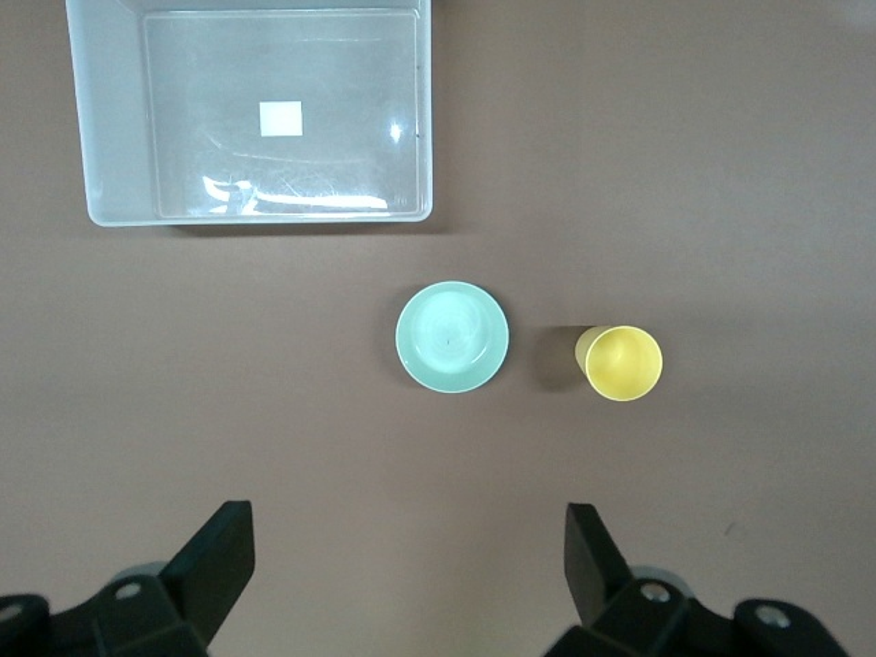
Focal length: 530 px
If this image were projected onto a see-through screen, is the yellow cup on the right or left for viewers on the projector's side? Right
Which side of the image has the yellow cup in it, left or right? Right
